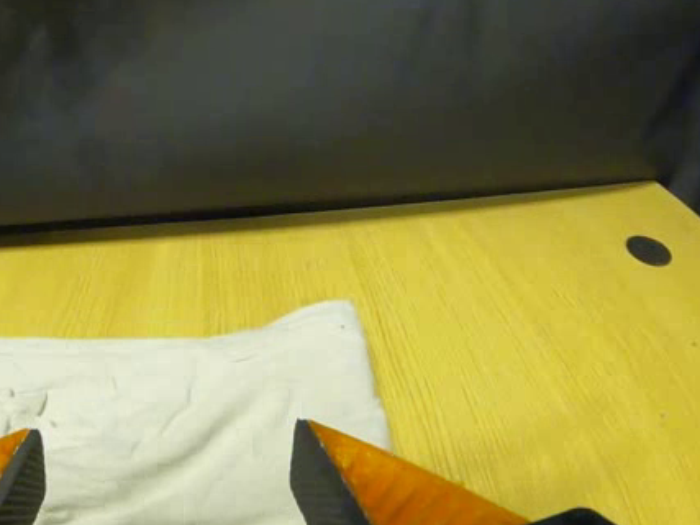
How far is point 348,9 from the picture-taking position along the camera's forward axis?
39.6 cm

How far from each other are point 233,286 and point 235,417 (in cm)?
16.5

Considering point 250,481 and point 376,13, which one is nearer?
point 250,481

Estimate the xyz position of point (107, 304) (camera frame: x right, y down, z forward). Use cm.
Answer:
(-20.9, 4.5, 42.4)

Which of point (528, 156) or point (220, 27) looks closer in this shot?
point (220, 27)

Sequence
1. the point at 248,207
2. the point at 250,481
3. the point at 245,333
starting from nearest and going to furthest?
the point at 250,481
the point at 245,333
the point at 248,207

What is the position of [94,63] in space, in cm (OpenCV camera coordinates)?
(-20.5, -19.2, 37.3)

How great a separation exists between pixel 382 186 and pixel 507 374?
0.259 metres

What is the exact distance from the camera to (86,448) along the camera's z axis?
293 millimetres

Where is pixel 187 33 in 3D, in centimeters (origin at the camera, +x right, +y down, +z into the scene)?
(-12.2, -21.3, 37.9)

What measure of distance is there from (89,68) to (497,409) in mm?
443

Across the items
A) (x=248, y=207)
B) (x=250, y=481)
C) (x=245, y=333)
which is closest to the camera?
(x=250, y=481)

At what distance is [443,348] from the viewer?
0.411 metres

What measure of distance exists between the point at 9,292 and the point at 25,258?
0.203 ft

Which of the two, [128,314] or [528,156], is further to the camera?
[528,156]

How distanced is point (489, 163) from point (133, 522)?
1.635ft

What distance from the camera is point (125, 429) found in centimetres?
31.4

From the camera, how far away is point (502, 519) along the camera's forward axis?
10.7 cm

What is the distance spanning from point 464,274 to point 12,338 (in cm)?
40.7

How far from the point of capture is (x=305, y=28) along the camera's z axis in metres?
0.401

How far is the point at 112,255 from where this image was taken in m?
0.482

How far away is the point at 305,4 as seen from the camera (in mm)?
385

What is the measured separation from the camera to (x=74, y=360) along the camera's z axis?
362 millimetres
